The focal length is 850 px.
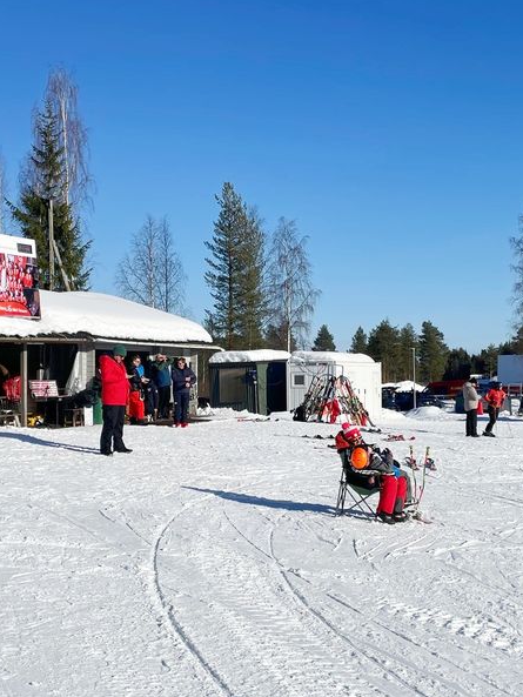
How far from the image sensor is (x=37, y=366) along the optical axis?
67.5 feet

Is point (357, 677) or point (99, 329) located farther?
point (99, 329)

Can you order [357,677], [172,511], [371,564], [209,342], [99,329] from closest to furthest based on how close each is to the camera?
1. [357,677]
2. [371,564]
3. [172,511]
4. [99,329]
5. [209,342]

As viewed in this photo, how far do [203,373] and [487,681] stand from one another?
2249 centimetres

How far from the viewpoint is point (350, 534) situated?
774 centimetres

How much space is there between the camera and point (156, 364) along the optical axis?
21.5m

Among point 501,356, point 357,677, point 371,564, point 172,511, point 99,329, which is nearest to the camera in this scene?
point 357,677

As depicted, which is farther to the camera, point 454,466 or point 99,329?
point 99,329

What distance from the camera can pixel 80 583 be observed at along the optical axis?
5.72 m

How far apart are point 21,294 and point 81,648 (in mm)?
15721

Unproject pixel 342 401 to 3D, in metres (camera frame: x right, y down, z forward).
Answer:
(2.29, 1.51, 24.32)

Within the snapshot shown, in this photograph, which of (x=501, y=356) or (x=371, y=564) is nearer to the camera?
(x=371, y=564)

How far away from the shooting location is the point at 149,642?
449cm

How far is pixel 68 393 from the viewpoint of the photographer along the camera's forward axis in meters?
19.7

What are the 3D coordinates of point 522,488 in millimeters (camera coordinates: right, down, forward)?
(3342, 1799, 11088)

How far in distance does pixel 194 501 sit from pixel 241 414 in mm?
16407

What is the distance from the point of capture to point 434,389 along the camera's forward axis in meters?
47.8

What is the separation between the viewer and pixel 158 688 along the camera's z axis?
383cm

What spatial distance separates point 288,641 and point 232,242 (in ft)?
155

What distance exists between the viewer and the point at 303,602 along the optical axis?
5.39 meters

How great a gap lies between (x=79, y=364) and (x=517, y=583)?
15.1m

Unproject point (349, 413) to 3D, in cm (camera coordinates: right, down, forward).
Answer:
(245, 181, 2390)

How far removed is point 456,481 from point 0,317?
1097 centimetres
